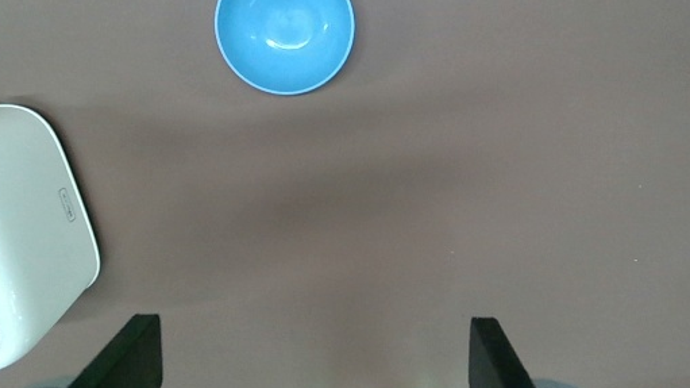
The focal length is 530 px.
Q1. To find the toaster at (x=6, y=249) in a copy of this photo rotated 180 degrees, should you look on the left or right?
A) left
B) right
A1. B

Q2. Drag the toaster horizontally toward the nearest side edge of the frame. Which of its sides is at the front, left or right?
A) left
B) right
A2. A

